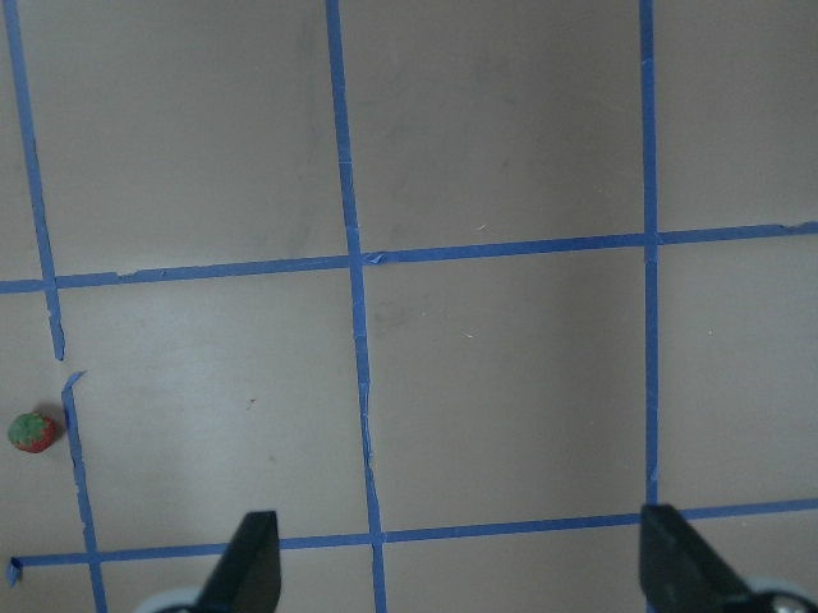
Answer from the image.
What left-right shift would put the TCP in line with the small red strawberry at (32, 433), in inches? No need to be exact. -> About 12 inches left, I think.
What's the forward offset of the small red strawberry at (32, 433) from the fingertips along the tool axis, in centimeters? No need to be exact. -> Around 29 centimeters to go.
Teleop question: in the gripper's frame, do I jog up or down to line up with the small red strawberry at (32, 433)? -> It's down.
